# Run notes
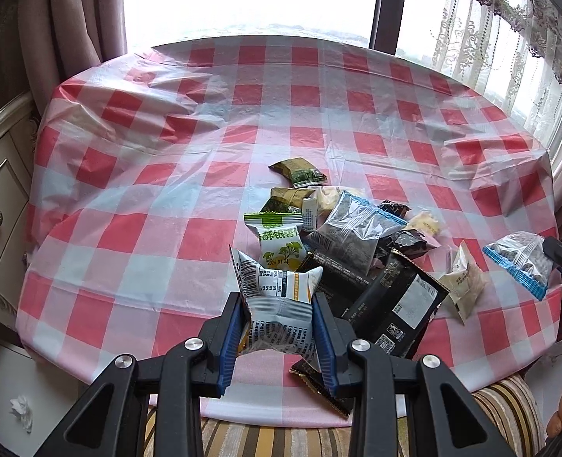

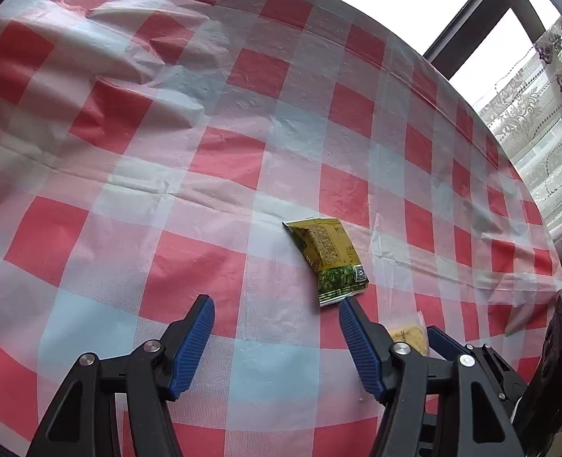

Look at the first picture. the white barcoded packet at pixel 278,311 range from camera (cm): 10.0
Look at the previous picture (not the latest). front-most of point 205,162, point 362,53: point 205,162
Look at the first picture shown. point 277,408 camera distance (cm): 14.5
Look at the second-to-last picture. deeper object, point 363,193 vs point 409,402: point 363,193
